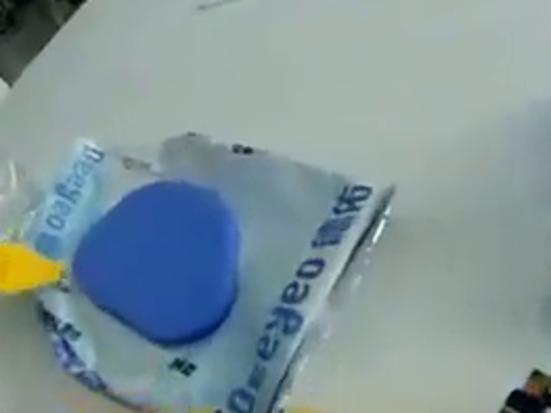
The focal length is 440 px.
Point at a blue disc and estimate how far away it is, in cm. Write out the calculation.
Position in the image: (160, 258)
Opposite edges: (123, 324), (212, 191)
Size in the image = √((212 - 123)² + (324 - 191)²) = 160 px
Physical size ≈ 7.1 cm
Depth = focal length · physical size / size in the image = 440 · 7.1 / 160 = 19.5 cm
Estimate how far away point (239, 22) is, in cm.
32.4
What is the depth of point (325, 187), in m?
0.165
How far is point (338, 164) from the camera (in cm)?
18.8
